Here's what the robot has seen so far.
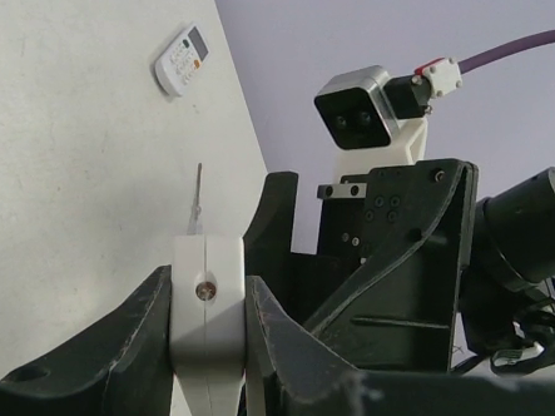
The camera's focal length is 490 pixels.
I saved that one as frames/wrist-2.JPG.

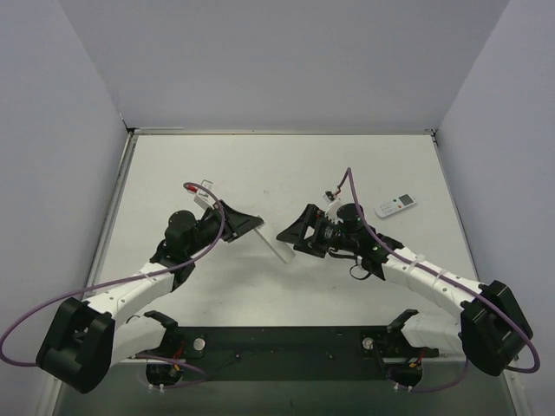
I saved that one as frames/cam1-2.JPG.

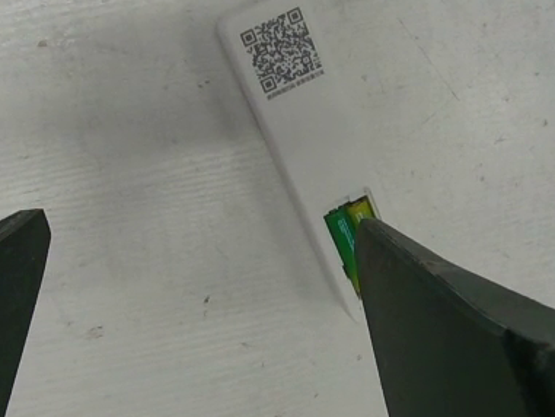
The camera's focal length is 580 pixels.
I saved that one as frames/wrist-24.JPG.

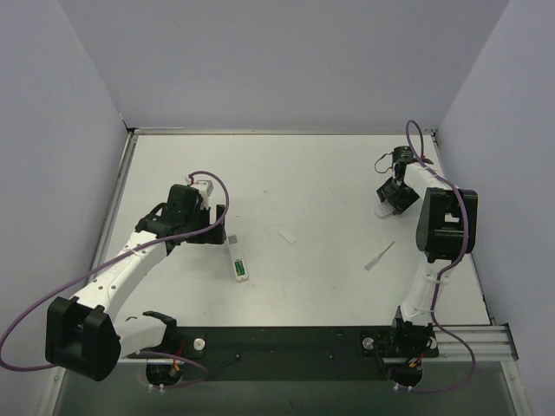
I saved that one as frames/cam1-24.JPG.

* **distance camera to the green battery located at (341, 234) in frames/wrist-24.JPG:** 25 centimeters
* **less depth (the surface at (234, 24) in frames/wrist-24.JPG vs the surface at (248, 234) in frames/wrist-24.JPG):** The surface at (234, 24) in frames/wrist-24.JPG
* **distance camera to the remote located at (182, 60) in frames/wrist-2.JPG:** 55 centimeters
